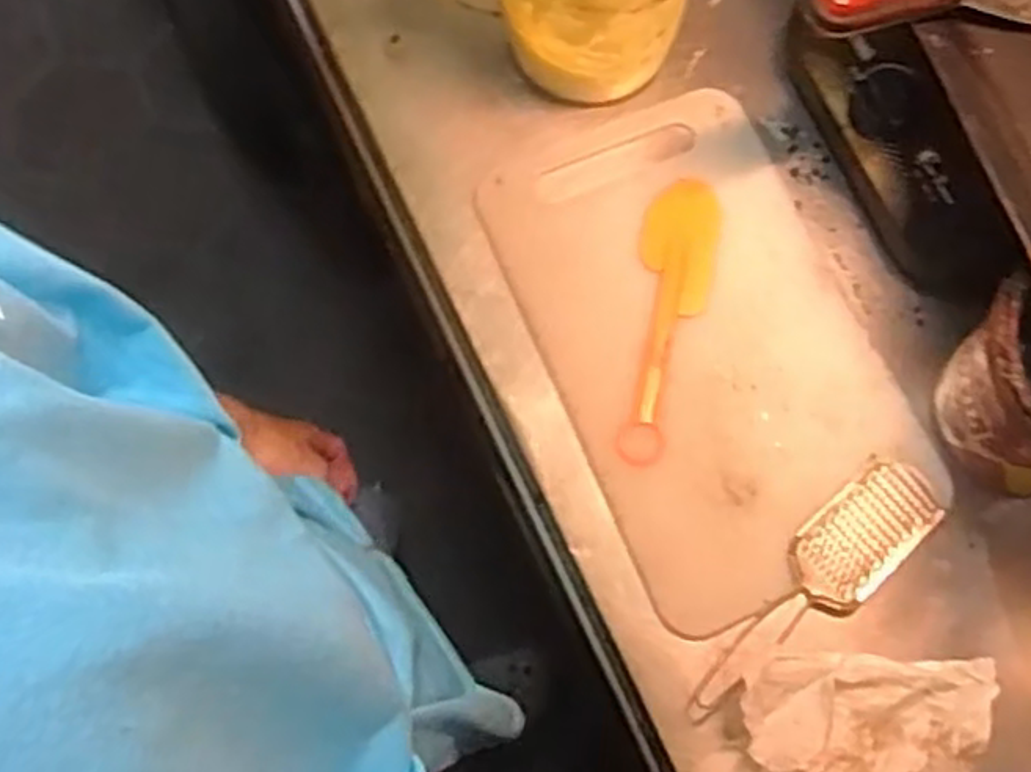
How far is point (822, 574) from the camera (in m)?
0.579
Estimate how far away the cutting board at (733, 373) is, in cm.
64.0
